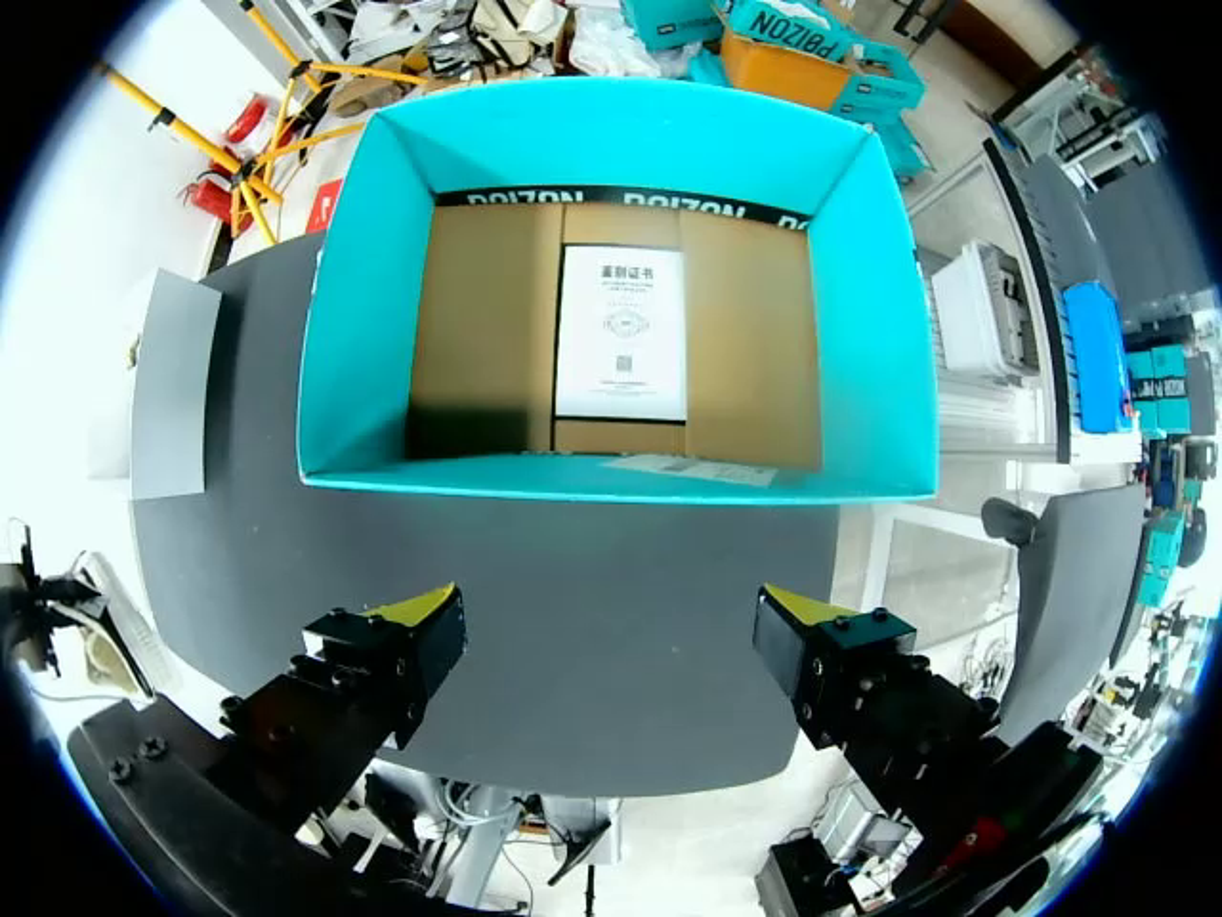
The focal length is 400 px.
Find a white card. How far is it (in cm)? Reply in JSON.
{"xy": [619, 333], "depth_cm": 34.6}
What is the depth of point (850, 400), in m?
0.296
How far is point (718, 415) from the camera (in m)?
0.346
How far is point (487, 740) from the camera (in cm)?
35.4
